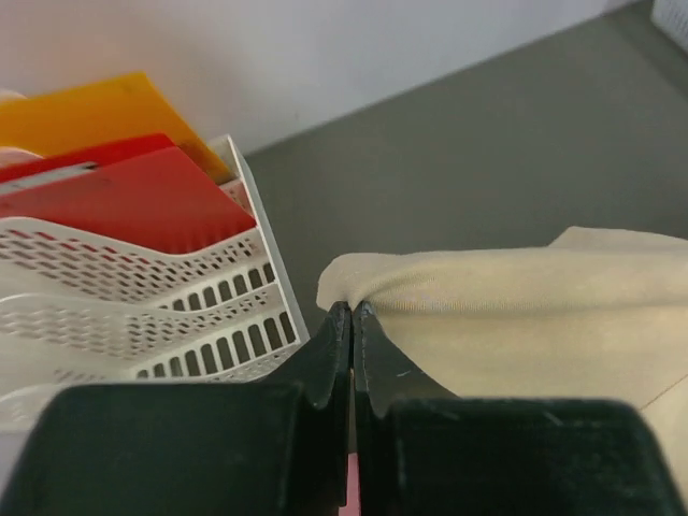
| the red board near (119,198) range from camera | 396 mm. |
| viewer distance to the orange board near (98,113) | 396 mm. |
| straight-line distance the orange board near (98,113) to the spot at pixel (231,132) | 269 mm. |
